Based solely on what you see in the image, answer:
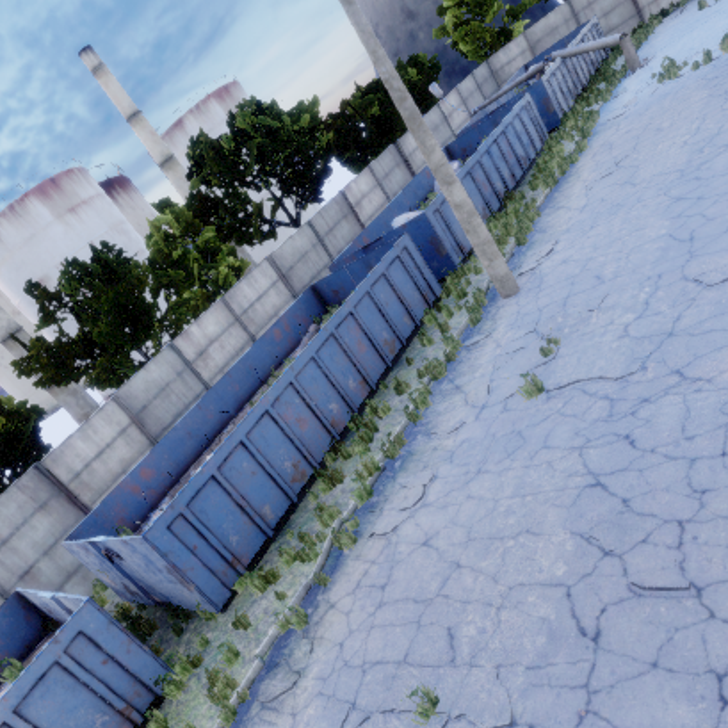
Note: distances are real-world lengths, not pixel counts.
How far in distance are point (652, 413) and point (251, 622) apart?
7225mm

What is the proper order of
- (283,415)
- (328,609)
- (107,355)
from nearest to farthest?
(328,609), (283,415), (107,355)

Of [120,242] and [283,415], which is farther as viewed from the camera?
[120,242]

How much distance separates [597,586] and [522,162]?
21154mm

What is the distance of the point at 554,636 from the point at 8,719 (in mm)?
7557

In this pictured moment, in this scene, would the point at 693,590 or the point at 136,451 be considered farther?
the point at 136,451

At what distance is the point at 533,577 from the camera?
696cm

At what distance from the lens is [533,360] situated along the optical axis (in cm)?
1153

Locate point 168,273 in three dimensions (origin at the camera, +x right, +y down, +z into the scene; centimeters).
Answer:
(-719, -322, 2086)

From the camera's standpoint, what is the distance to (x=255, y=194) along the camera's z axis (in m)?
66.7

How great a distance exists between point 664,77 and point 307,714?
25342 millimetres

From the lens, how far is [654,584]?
19.4 ft

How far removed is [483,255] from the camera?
14711 mm

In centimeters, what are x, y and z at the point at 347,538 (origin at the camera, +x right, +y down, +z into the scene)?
(-29, 307, 964)

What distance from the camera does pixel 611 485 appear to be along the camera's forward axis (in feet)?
24.9

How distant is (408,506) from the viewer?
966 cm

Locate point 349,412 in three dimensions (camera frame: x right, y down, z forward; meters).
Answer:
(-0.38, 1.22, 13.88)

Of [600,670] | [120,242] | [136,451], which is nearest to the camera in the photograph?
[600,670]

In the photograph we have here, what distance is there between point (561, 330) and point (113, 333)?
1447 cm

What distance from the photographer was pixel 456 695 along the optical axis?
19.9ft

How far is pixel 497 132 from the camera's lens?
76.6 feet

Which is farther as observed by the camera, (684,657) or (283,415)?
(283,415)

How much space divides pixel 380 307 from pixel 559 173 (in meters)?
9.93
